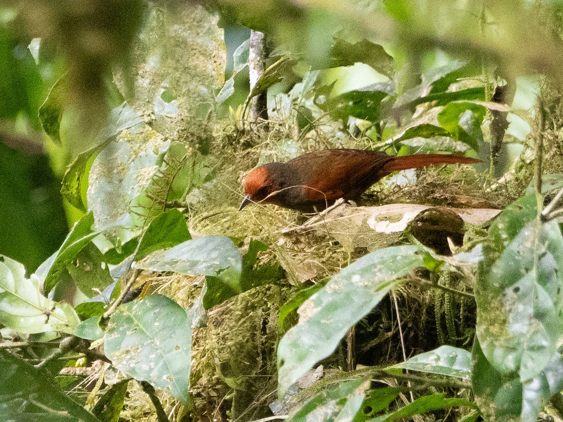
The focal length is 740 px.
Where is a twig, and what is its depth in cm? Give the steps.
Position in the image: (402, 338)
Opposite edges: (393, 290), (412, 401)
Apparent size = sqrt((412 - 393)^2 + (401 - 290)^2) = 113 px
Real size ≈ 7.8 cm
Depth = focal length * real size / apparent size = 740 * 7.8 / 113 = 51.1 cm
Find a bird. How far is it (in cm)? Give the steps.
Position in the image: (330, 177)
Opposite edges: (245, 191), (478, 160)
Apparent size = sqrt((478 - 245)^2 + (191 - 160)^2) = 235 px
Real size ≈ 20.6 cm
Depth = focal length * real size / apparent size = 740 * 20.6 / 235 = 64.9 cm
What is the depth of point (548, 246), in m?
0.387
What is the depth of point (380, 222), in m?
0.507
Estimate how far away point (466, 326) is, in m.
0.525
